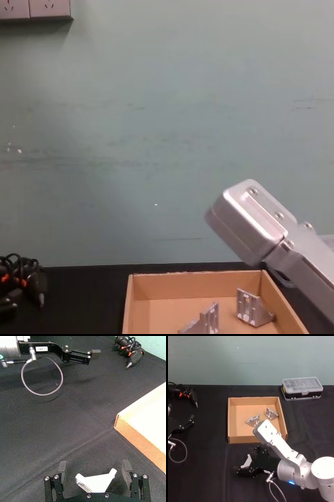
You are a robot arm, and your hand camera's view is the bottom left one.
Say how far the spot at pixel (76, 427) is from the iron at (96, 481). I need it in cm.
That's roughly 11.8 centimetres.
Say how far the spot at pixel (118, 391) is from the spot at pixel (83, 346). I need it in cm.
That's roughly 26.5 centimetres.
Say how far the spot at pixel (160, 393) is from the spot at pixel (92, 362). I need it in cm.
That's roughly 21.8 centimetres.
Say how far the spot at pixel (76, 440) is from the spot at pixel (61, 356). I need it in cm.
That's roughly 16.0 centimetres.
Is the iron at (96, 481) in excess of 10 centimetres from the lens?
Yes.
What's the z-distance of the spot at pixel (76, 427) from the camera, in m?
That's 0.264 metres.
